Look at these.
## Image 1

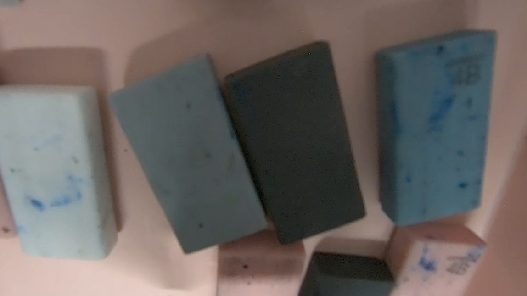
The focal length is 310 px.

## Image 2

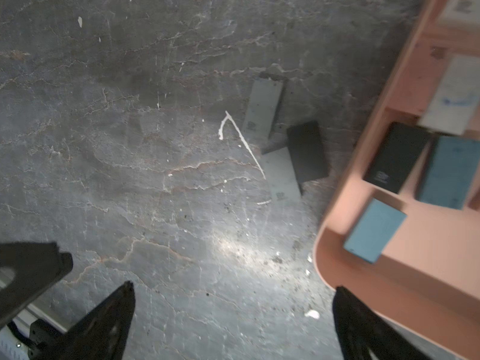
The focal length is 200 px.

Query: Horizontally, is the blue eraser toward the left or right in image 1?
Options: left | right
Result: right
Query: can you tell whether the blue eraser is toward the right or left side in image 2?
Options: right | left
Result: right
